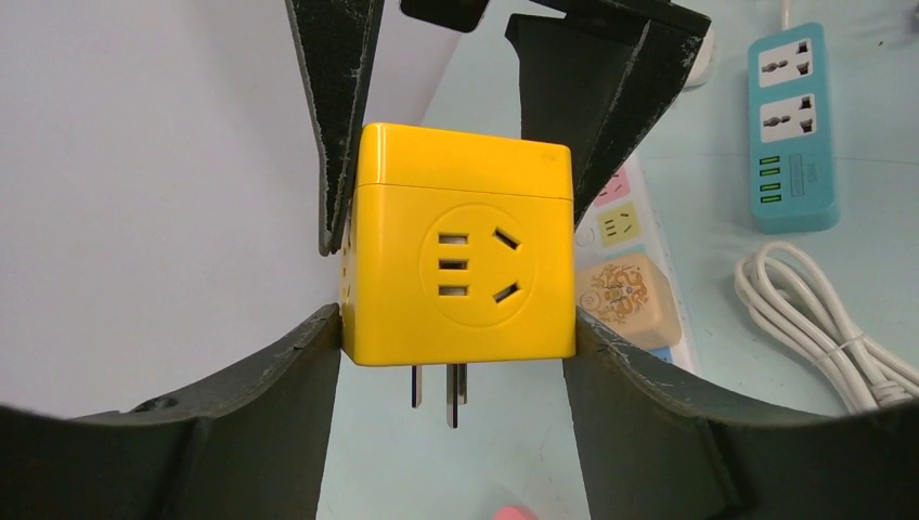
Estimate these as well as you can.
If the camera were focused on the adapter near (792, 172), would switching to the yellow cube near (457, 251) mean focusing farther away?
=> no
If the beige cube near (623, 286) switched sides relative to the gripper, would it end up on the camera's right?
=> no
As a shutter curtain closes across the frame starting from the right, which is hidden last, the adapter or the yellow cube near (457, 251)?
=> the yellow cube
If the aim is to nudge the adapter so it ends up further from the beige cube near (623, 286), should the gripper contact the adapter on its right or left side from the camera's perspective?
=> left
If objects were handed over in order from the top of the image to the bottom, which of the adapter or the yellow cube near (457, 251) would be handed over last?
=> the yellow cube
